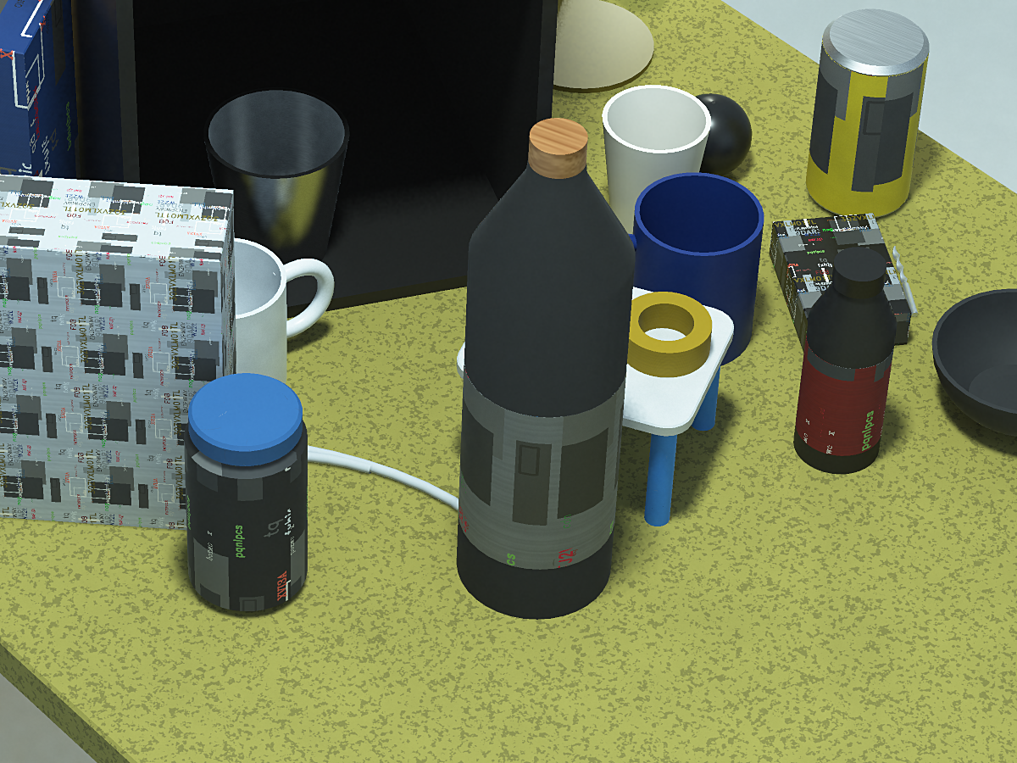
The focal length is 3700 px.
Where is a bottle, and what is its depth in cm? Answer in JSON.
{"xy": [544, 386], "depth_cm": 195.2}
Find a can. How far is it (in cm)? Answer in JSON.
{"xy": [866, 113], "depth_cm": 227.7}
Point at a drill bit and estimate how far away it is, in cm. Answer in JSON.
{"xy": [904, 283], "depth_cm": 228.8}
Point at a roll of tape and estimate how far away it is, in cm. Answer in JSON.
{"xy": [669, 352], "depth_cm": 209.0}
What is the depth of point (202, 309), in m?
1.997
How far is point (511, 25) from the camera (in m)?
2.221
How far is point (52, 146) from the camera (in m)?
2.225
